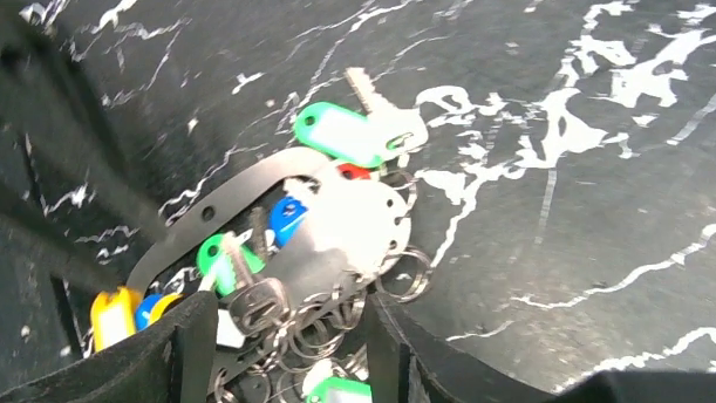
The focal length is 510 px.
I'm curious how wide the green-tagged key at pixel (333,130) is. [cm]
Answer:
2.2 cm or so.
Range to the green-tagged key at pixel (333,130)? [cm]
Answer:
22.9 cm or so.
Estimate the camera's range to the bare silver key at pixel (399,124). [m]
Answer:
0.224 m.
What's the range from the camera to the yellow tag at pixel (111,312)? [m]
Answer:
Depth: 0.235 m.
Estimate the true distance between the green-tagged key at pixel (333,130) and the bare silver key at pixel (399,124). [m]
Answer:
They're about 0.029 m apart.
